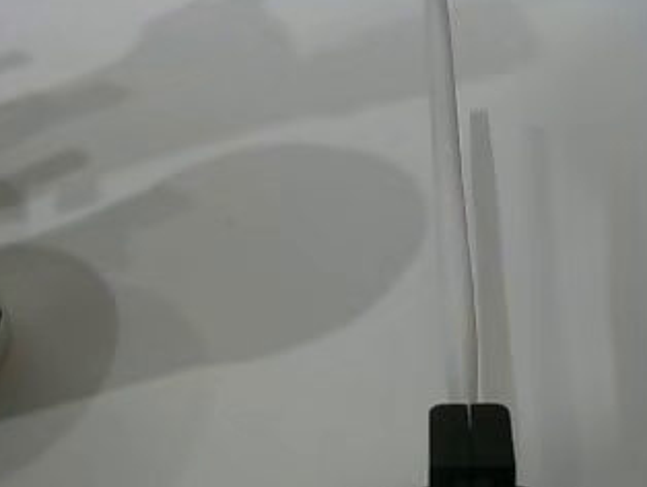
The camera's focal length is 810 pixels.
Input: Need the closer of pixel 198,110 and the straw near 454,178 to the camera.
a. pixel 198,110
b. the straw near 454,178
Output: b
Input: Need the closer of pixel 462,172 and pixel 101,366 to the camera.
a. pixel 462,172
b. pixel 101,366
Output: b
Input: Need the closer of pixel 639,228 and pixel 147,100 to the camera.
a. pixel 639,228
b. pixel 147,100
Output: a
